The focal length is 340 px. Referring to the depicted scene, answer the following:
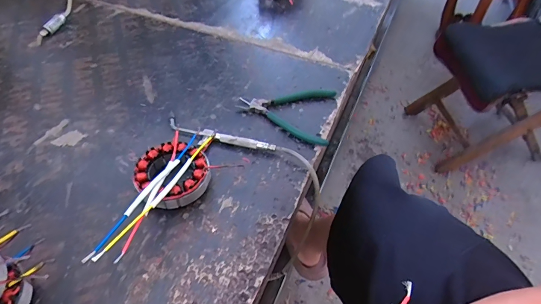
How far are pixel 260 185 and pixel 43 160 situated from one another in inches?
11.27

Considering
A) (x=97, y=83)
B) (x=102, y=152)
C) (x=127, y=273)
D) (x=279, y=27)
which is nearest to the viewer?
(x=127, y=273)

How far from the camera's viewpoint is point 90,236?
37.1 cm

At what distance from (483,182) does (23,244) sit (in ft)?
4.04

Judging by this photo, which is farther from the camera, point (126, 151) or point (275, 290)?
point (275, 290)

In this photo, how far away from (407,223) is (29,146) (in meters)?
0.49

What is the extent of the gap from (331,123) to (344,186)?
652 millimetres

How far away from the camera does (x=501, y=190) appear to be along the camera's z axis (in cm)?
108.5

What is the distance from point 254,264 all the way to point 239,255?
0.061ft

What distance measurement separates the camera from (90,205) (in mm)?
399

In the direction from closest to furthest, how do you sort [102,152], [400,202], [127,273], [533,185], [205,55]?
[127,273], [400,202], [102,152], [205,55], [533,185]

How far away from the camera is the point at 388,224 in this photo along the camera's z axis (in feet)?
1.29

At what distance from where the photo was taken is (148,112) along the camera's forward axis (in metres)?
0.51

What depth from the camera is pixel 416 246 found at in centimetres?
36.1

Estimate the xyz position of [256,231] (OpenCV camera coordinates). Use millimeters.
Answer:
(-16, 90, 382)

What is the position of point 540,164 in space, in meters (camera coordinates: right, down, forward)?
(0.931, 0.042, 1.163)

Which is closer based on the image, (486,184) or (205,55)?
(205,55)

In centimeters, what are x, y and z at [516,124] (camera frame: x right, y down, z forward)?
(72.0, -8.1, 98.9)

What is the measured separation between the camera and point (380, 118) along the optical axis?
4.379 feet

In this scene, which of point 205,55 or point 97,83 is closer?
point 97,83

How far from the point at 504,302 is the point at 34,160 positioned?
0.55m

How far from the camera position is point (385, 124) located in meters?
1.31

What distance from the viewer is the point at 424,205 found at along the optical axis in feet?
1.28
